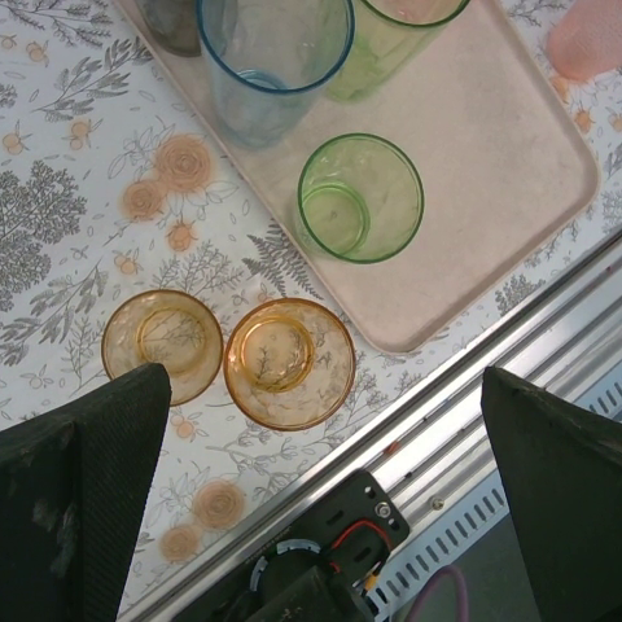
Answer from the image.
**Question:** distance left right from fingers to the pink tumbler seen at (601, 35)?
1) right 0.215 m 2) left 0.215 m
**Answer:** 1) right 0.215 m

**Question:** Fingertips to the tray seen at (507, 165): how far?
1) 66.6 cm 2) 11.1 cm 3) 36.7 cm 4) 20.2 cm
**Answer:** 3) 36.7 cm

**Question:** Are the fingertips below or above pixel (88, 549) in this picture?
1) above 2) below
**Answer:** 1) above

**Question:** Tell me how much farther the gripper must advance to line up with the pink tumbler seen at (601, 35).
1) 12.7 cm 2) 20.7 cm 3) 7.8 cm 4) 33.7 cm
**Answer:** 4) 33.7 cm

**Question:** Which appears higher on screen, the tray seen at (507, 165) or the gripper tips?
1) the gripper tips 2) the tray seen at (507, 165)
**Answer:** 2) the tray seen at (507, 165)

